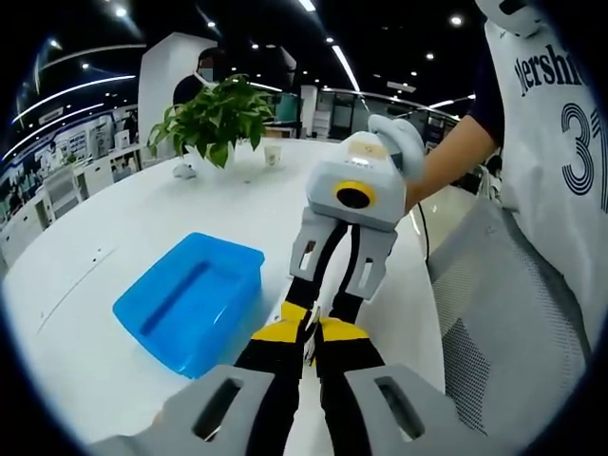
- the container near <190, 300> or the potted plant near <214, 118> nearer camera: The container
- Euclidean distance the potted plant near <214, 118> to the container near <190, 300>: 42 cm
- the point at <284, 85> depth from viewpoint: 161 cm
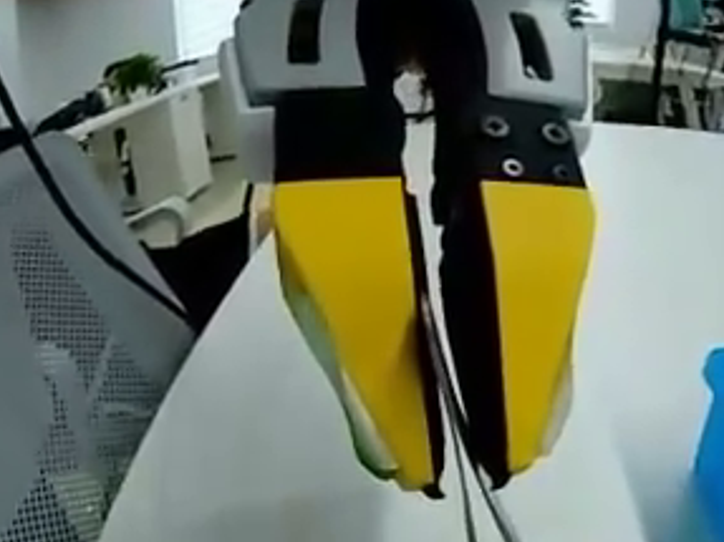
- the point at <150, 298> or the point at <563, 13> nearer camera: The point at <563, 13>
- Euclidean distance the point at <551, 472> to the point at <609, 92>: 235 cm
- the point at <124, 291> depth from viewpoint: 29 cm
